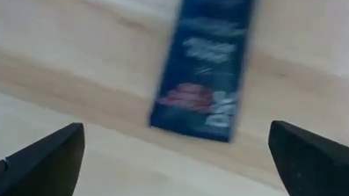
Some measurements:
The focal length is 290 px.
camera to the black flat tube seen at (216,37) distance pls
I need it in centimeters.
11.7 cm

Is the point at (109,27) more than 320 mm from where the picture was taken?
no

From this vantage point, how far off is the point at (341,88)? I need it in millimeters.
138 mm

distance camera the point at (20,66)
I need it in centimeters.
16.2 cm

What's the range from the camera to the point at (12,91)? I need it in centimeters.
16.9 cm

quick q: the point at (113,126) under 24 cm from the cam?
yes

